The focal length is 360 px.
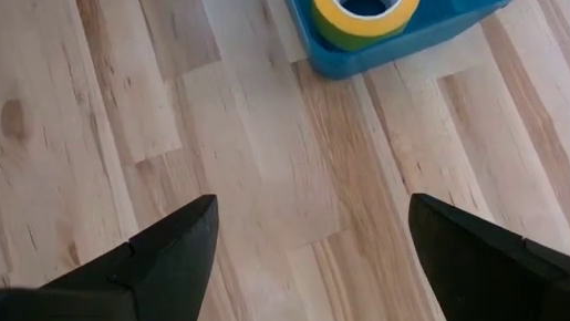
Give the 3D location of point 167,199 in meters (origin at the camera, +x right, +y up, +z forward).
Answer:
(-0.079, -0.026, 0.243)

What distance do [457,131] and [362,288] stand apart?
0.399 ft

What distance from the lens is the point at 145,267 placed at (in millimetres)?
65

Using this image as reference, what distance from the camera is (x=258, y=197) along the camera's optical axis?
24.1 centimetres

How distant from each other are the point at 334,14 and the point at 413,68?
0.257ft

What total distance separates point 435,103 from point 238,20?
5.87 inches

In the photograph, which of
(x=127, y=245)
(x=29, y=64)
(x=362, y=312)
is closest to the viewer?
(x=127, y=245)

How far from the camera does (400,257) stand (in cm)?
23.4

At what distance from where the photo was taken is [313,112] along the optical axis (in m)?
0.245

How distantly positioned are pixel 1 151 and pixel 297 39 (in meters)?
0.222

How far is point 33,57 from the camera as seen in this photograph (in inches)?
10.11

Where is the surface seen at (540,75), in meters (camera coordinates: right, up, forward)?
(0.175, 0.058, 0.241)

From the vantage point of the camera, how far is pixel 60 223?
0.245m

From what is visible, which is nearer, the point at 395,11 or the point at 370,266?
the point at 395,11

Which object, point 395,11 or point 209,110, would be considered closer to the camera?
point 395,11

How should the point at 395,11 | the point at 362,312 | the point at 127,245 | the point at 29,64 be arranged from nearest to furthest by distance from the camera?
the point at 127,245 → the point at 395,11 → the point at 362,312 → the point at 29,64

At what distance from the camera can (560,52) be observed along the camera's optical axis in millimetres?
242

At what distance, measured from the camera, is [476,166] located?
0.778 ft

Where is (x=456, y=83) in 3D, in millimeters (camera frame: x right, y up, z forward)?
(118, 53, 243)

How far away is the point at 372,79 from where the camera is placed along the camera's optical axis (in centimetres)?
24.6

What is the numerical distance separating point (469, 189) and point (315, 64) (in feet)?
0.426

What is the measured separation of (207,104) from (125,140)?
0.202ft

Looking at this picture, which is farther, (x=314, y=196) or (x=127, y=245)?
(x=314, y=196)
